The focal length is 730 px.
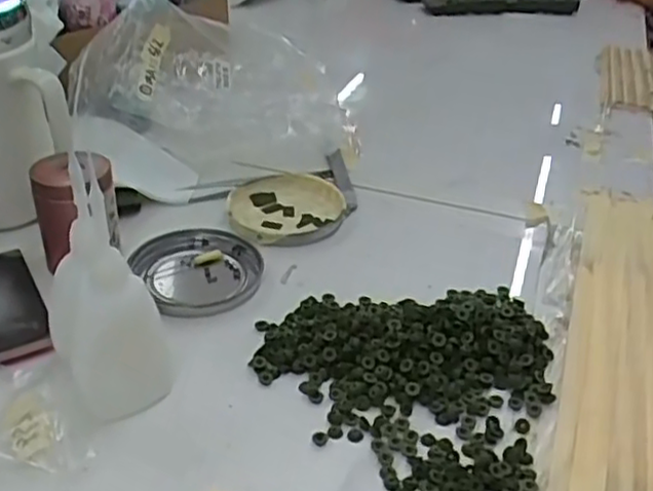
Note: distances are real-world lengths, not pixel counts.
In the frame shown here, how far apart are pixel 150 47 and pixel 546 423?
1.289 ft

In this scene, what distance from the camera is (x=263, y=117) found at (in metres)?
0.581

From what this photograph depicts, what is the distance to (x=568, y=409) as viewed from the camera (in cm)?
35.1

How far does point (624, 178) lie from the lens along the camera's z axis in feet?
1.862

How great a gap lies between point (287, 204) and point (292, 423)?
206mm

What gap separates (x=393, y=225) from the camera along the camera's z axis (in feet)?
1.695

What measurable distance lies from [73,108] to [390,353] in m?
0.316

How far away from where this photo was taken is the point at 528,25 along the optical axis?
1.038 meters

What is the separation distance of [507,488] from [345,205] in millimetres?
231

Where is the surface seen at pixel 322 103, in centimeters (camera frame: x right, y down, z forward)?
(-0.3, -11.9, 60.5)

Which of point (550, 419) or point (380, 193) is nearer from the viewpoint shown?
point (550, 419)

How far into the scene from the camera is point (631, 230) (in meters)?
0.501

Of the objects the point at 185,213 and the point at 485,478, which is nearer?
the point at 485,478

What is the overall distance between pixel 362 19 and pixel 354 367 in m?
0.835

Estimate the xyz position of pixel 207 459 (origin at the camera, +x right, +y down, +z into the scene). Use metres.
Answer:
(-0.052, 0.095, 0.321)

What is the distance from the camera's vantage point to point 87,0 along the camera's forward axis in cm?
58.0

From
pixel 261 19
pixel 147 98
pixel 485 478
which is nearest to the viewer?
pixel 485 478

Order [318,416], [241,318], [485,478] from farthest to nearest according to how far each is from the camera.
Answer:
[241,318], [318,416], [485,478]

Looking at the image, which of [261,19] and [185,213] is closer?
[185,213]

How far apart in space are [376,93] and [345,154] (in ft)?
2.429

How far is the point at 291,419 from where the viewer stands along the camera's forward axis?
34.4cm

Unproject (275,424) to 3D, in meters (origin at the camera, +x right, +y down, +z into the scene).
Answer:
(-0.024, 0.084, 0.339)

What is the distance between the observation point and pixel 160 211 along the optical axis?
19.75 inches
